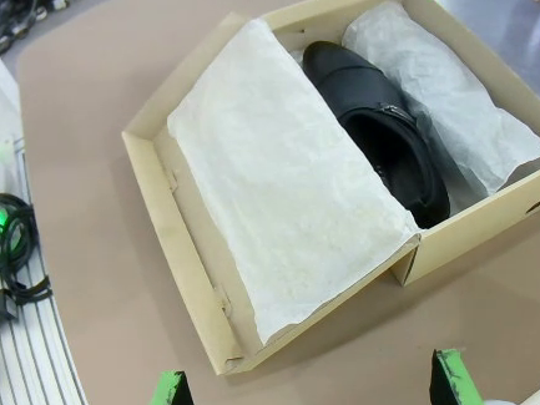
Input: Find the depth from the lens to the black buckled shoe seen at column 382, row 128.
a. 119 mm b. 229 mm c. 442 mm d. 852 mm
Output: c
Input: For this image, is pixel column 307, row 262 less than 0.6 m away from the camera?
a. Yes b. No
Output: a
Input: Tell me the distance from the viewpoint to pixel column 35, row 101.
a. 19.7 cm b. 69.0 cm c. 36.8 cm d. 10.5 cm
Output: b
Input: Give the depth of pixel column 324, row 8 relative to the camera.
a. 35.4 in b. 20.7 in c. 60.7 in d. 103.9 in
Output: b
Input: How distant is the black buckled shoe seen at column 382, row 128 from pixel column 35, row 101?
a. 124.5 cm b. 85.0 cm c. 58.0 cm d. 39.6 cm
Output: c
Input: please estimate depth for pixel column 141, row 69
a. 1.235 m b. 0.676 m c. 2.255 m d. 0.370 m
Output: b
